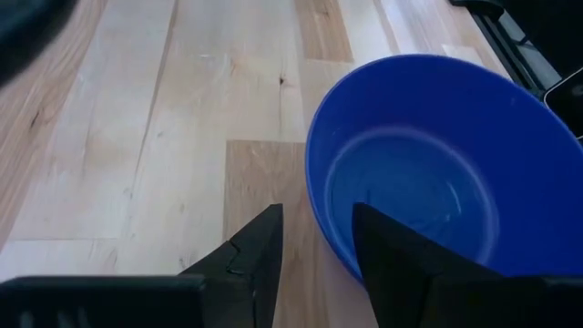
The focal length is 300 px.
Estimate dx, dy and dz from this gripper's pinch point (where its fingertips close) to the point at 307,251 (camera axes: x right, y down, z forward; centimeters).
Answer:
(-0.3, 2.2, 3.6)

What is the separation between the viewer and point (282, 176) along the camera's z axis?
0.166 meters

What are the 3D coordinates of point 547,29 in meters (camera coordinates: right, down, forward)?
(1.673, -0.905, 1.923)

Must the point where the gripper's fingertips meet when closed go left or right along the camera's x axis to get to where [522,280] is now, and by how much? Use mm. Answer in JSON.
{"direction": "right", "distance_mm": 20}

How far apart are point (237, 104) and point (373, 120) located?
0.276 ft

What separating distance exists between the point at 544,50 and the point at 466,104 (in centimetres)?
248.9

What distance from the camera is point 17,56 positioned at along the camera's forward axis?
173 millimetres

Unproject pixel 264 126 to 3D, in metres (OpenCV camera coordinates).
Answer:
(-0.018, -0.025, 0.181)

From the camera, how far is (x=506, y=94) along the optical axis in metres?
0.148

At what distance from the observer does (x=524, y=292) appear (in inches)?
1.48

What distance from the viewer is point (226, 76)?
0.643 feet

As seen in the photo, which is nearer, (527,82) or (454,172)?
(454,172)

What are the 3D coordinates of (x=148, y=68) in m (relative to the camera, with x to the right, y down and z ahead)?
(-0.093, -0.063, 0.186)

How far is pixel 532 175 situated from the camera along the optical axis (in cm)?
14.4

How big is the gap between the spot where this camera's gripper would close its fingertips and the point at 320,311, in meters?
0.052

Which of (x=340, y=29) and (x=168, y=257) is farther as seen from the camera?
(x=340, y=29)

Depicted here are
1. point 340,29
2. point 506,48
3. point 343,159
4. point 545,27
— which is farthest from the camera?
point 545,27

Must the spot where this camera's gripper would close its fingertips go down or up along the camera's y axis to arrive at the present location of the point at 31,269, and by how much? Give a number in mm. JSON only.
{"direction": "down", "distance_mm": 23}

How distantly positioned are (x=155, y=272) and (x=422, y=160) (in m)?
0.152

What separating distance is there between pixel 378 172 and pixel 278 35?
0.441 feet

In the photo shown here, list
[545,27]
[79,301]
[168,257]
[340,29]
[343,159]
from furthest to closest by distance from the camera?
[545,27] → [340,29] → [343,159] → [168,257] → [79,301]

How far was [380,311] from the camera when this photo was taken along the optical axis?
8.2 centimetres

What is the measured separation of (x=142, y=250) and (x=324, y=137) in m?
0.099

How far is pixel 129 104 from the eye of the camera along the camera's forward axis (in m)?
0.171

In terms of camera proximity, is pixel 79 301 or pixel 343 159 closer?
pixel 79 301

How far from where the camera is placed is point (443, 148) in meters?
0.175

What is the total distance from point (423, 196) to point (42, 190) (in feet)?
0.634
